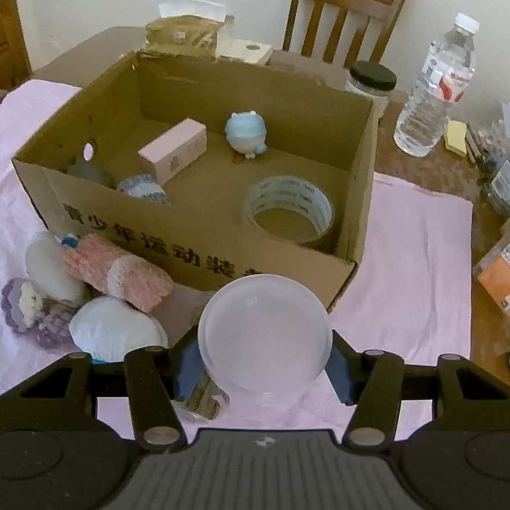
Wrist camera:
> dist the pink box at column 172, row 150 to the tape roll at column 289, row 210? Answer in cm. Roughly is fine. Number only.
14
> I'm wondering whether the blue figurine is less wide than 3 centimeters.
no
